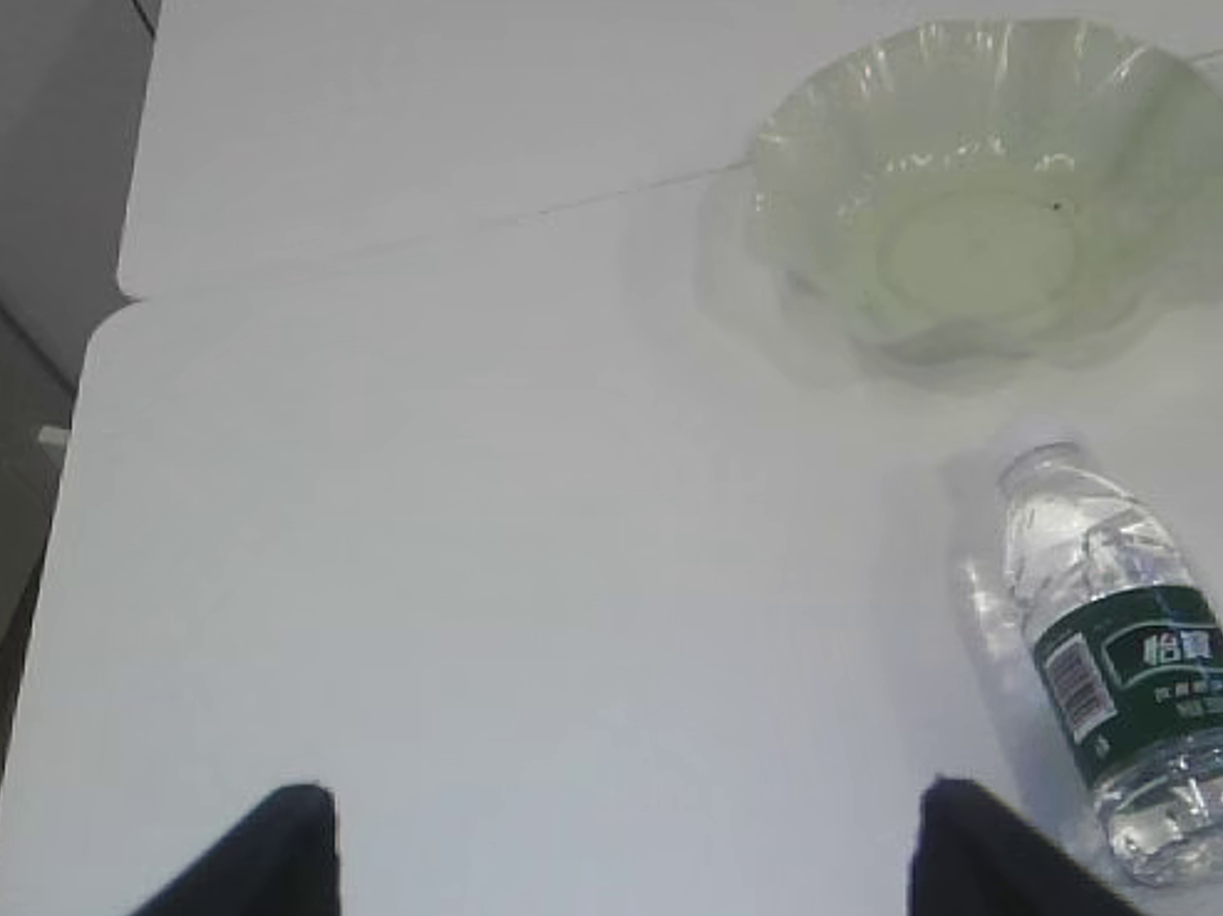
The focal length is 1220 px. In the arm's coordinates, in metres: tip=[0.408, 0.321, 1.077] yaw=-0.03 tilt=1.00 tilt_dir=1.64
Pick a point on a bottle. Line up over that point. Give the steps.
Bottle: pixel (1134, 669)
Going straight down, the gripper lands: below the image
Offset right in the image: about 0.130 m
Offset up in the image: about 0.156 m
Image right, in the arm's axes = (cos(yaw), sin(yaw)) = (cos(-0.03), sin(-0.03)) = (1.000, -0.030)
Image up, in the arm's axes = (-sin(yaw), cos(yaw)) = (0.030, 1.000)
Move = offset right * image right + offset up * image up = 0.130 * (1.000, -0.030) + 0.156 * (0.030, 1.000) = (0.135, 0.152) m
New position = tip + move = (0.408, 0.321) + (0.135, 0.152) = (0.543, 0.473) m
Length of the move = sqrt(0.135^2 + 0.152^2) = 0.203 m
Lined up before moving (within 0.02 m)? 0.203 >= 0.02, so no
